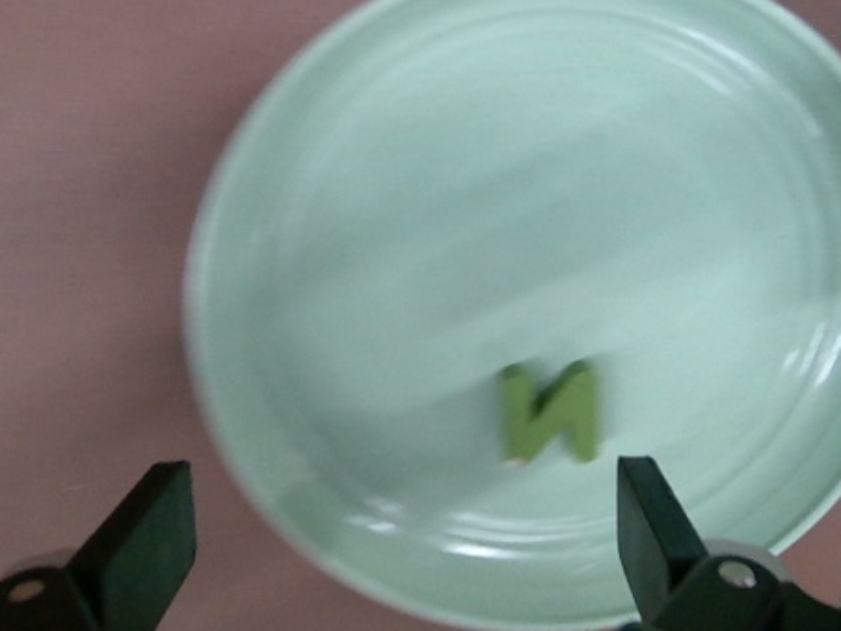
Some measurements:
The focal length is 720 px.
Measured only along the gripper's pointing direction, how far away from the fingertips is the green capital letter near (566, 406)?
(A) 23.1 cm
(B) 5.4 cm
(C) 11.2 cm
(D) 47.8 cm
(B)
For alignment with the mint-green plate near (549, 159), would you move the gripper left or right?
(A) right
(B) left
(A)
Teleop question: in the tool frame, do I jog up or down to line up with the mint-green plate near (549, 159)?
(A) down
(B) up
(B)
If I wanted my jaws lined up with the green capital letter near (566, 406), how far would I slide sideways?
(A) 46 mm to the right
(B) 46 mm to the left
(A)
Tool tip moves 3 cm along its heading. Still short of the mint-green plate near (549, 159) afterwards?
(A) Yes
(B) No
(A)
